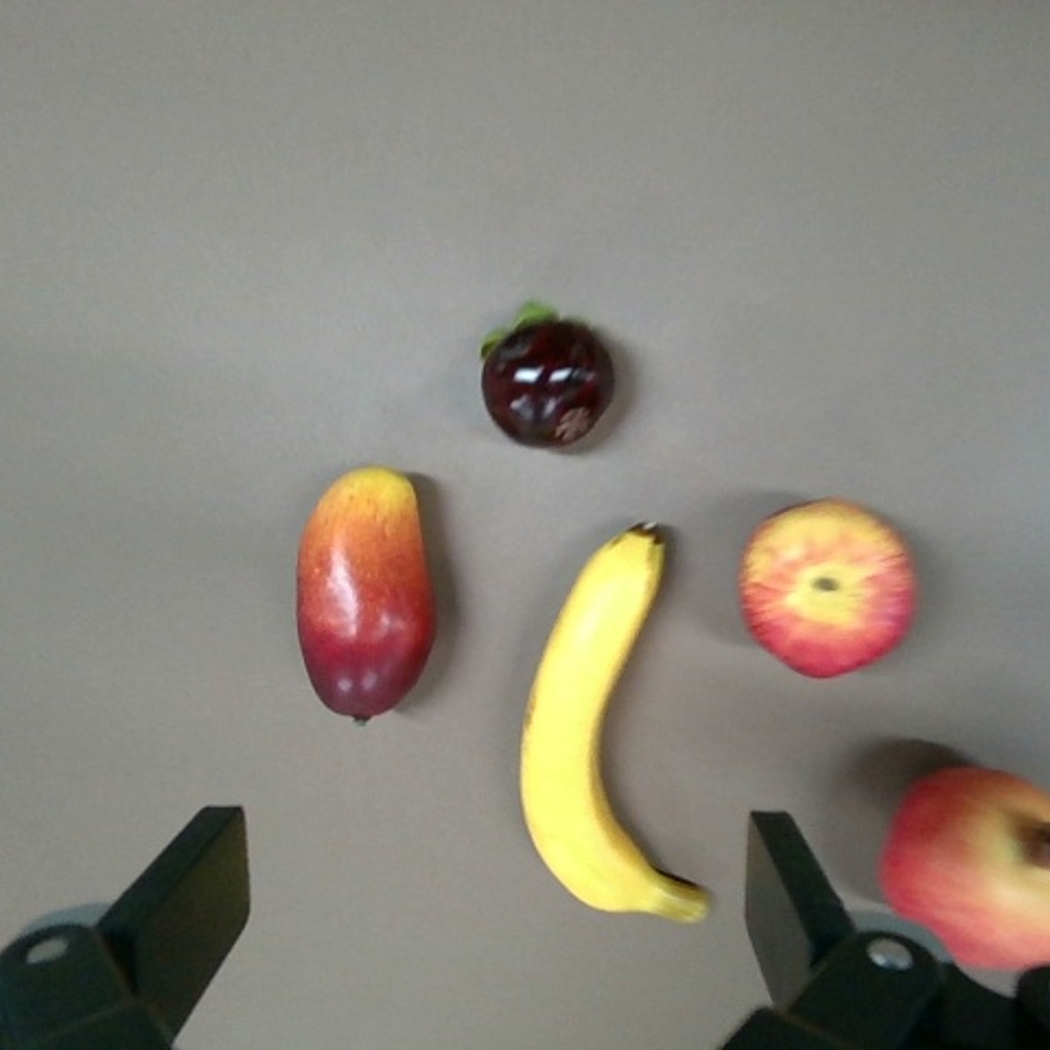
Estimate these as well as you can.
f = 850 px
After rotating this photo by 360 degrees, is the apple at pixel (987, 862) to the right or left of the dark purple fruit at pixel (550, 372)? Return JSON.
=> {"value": "right"}
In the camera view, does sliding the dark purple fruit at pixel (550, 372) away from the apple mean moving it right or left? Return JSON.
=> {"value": "left"}
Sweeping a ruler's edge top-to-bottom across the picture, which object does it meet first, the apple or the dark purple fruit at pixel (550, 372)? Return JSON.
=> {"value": "the dark purple fruit"}
